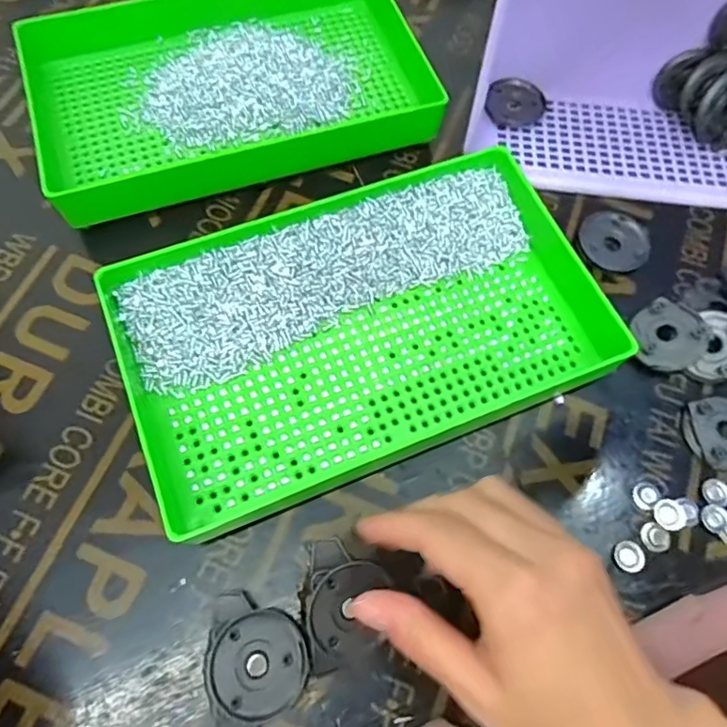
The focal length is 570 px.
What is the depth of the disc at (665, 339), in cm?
32.5
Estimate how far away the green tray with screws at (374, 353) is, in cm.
31.2
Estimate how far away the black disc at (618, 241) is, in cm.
35.5
